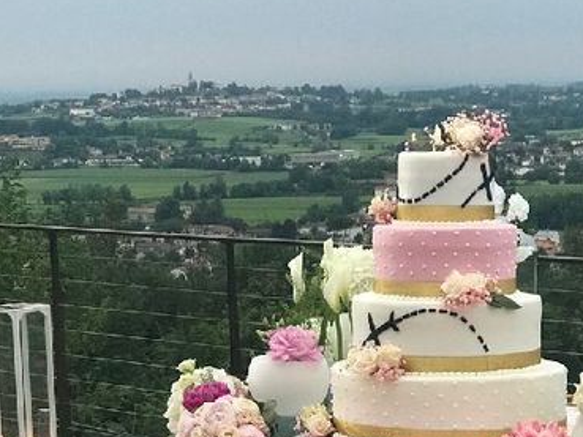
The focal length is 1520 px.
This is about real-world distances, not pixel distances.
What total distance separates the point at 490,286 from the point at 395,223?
0.90 ft

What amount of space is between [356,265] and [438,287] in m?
0.35

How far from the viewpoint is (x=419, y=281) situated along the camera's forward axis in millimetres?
3238

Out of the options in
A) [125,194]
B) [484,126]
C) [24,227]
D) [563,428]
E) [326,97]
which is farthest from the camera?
[125,194]

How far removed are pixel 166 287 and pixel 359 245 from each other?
2067 millimetres

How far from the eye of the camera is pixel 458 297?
312cm

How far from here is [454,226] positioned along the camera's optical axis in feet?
10.7

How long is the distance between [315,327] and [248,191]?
4.13 meters

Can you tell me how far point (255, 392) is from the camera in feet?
11.2

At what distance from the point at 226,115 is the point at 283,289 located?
12.1 feet

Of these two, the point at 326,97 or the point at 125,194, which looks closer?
the point at 326,97

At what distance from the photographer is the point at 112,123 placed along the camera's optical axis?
12.9 metres

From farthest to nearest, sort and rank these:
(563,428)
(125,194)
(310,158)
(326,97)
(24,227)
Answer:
(125,194)
(326,97)
(24,227)
(310,158)
(563,428)

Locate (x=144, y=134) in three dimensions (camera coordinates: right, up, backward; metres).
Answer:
(-1.11, 0.63, -11.54)

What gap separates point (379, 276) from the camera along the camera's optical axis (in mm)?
3322

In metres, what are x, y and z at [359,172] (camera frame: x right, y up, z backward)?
(0.18, 0.12, -3.97)

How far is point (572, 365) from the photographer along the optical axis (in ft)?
20.9

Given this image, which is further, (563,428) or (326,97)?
(326,97)

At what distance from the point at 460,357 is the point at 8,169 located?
13349mm

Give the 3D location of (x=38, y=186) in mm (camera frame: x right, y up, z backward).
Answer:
(-2116, 264, -12790)

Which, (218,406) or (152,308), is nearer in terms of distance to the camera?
(218,406)

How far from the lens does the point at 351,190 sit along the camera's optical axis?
3.73 metres

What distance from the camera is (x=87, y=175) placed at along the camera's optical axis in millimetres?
12485
